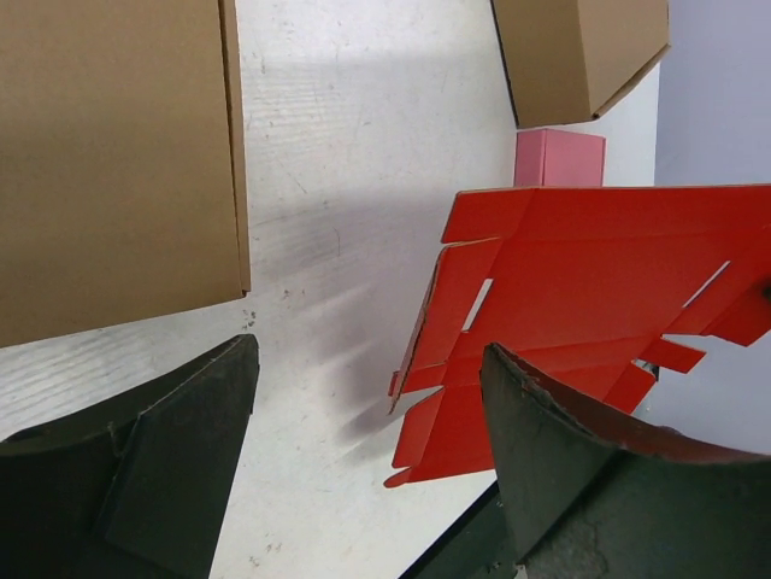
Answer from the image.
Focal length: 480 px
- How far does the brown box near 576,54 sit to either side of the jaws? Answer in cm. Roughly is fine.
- 14 cm to the right.
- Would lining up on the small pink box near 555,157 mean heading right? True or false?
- True.
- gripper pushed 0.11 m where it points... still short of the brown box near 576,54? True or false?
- True.
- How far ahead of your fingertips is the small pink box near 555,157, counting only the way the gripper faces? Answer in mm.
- 272 mm.
